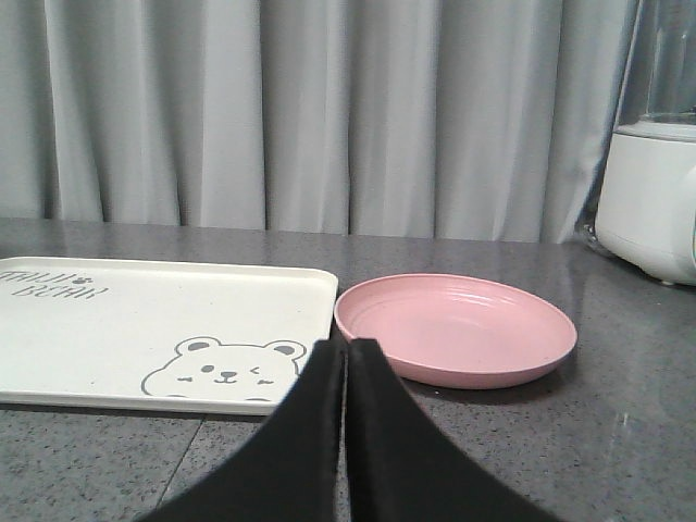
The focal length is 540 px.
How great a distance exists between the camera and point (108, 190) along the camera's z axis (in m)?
0.846

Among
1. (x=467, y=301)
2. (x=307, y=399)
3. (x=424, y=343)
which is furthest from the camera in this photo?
(x=467, y=301)

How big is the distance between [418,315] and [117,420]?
26.9 centimetres

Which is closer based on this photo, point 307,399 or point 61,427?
point 307,399

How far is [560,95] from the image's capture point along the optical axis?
0.766m

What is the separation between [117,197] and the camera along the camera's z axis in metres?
0.848

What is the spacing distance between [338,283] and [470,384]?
21.9 cm

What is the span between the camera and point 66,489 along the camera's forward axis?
0.293 meters

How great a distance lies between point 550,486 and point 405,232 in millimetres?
539

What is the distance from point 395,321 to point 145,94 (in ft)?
1.693

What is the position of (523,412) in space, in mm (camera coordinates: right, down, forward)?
(122, 115, 374)

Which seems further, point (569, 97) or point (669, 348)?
point (569, 97)

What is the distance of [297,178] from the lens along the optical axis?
818 mm

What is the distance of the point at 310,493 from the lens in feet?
0.208

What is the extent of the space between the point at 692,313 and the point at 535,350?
0.235m

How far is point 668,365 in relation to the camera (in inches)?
17.66

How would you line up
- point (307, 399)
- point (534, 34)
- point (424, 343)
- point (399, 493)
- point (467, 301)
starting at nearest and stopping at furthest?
point (399, 493), point (307, 399), point (424, 343), point (467, 301), point (534, 34)

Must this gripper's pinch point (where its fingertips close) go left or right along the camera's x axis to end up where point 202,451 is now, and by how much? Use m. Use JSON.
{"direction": "left", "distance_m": 0.086}

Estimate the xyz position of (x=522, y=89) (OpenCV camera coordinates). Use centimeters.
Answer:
(24.3, -21.6, 74.6)

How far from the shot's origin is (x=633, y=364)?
17.65 inches

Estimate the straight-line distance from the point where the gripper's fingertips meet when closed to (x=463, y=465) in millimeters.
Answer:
51

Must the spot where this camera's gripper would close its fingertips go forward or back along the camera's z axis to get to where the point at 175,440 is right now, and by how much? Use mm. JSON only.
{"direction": "forward", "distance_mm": 213}

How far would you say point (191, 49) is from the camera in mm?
773

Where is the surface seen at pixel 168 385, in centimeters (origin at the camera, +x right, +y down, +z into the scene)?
(-12.7, 9.9, 38.6)

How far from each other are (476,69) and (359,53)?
0.549ft

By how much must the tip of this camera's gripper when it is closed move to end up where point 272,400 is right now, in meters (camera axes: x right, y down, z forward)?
(-0.050, 0.076, 0.249)

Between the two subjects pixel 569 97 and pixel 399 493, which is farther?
pixel 569 97
